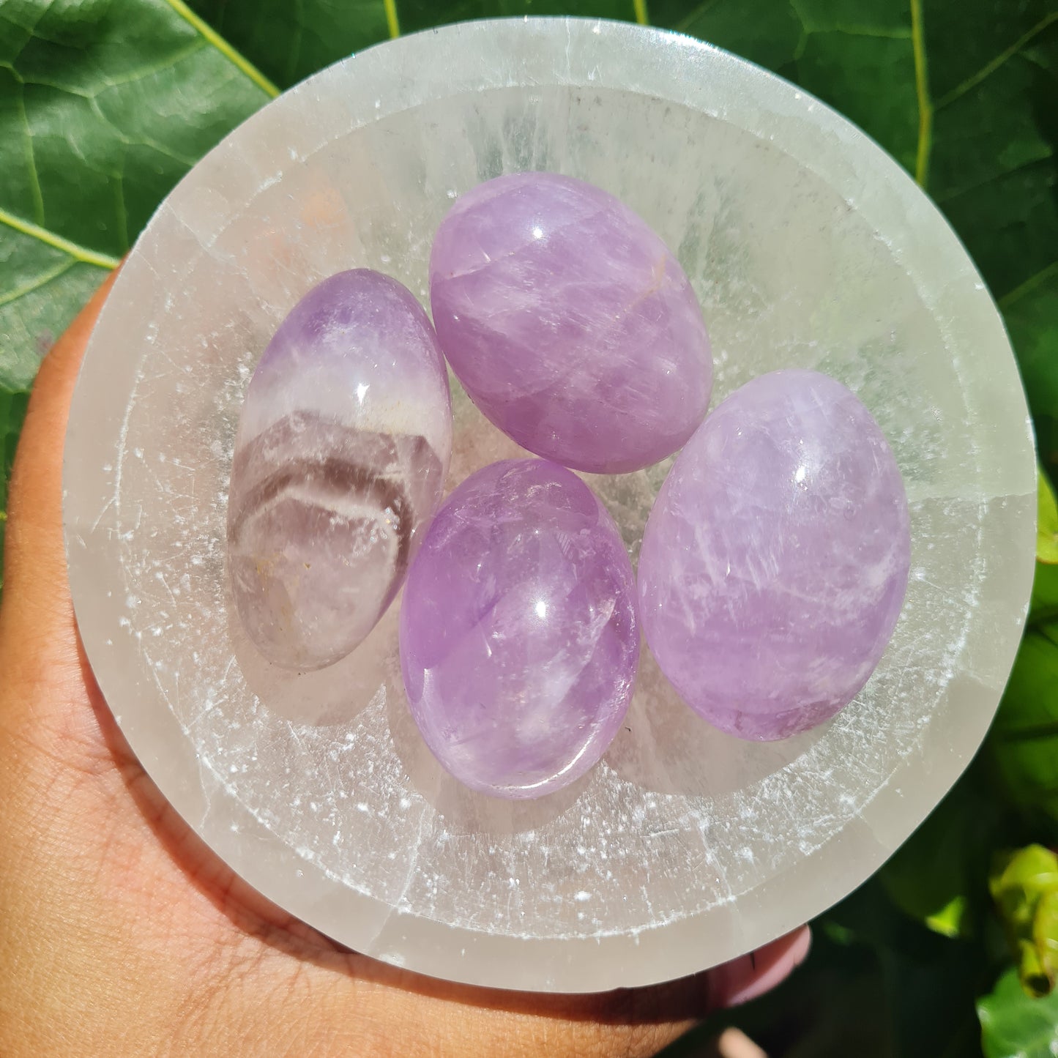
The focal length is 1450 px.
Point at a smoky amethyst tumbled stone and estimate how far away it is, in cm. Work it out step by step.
Pixel: (335, 468)
Endpoints: (291, 665), (377, 272)
Size in pixels = sqrt((377 - 291)^2 + (665 - 272)^2) = 402 px
Actual size ≈ 4.8 cm
Depth = focal length * actual size / size in pixels = 1450 * 4.8 / 402 = 17.3 cm
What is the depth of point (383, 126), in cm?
18.5
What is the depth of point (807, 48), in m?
0.222
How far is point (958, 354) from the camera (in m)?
0.186
